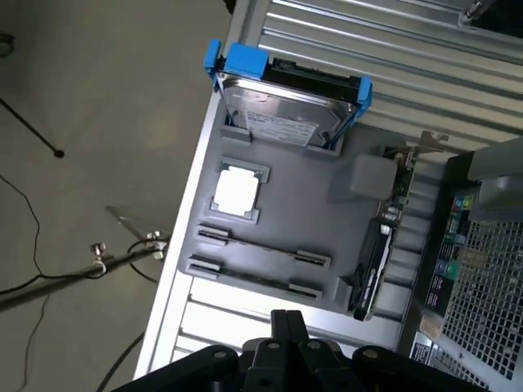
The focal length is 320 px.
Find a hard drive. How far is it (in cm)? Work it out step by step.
Position in the image: (286, 102)
Opposite edges: (215, 82), (356, 119)
Size in the image = √((356 − 215)² + (119 − 82)²) = 146 px
Real size ≈ 10.6 cm
Distance = focal length × real size ÷ size in the image = 320 × 10.6 ÷ 146 = 23.2 cm
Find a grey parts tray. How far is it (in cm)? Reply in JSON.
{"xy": [289, 249], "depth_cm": 35.2}
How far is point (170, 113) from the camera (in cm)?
124.5
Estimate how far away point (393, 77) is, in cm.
36.9
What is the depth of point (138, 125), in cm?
124.6
